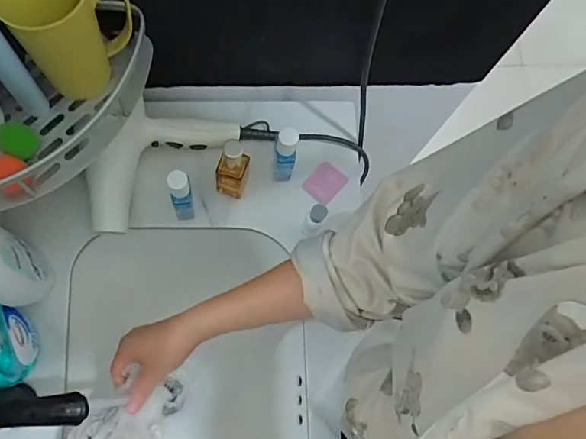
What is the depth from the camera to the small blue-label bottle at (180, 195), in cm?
53.6
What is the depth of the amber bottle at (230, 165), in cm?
53.6
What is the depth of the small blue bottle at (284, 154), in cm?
55.2
